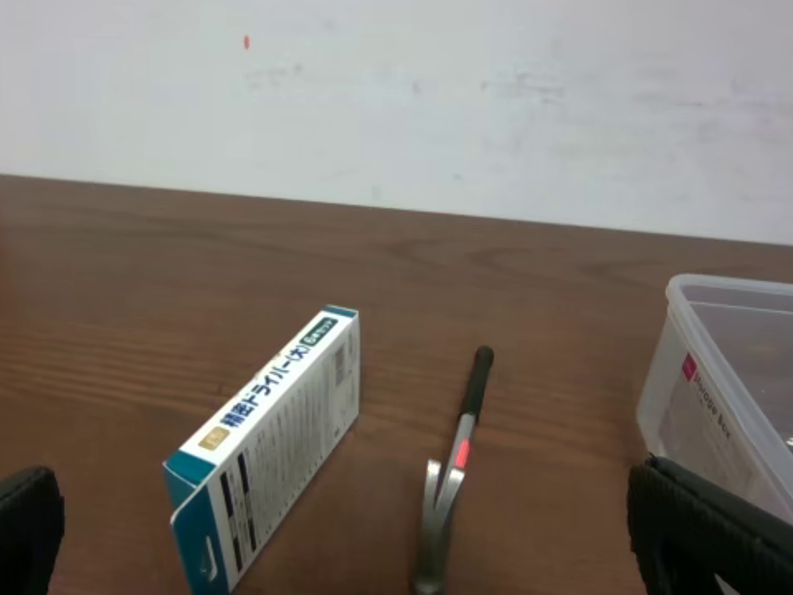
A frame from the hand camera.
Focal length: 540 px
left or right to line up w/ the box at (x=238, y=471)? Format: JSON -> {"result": "left"}
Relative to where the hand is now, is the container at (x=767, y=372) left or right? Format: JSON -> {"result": "right"}
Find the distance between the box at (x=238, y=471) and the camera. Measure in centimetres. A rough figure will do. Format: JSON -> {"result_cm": 22}
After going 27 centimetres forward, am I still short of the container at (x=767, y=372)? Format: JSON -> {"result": false}
